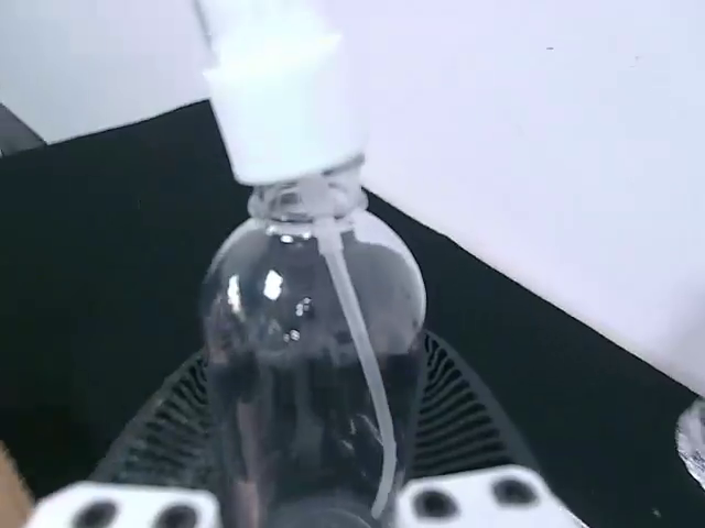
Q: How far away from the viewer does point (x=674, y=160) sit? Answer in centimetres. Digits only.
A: 29.5
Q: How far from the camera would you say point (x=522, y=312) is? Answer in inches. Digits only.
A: 14.2
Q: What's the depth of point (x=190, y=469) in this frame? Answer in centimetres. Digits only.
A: 9.0
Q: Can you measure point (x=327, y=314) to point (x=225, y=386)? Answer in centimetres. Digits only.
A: 2.6
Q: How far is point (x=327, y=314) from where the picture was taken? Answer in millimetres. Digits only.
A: 95
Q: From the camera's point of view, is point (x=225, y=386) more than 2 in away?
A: Yes
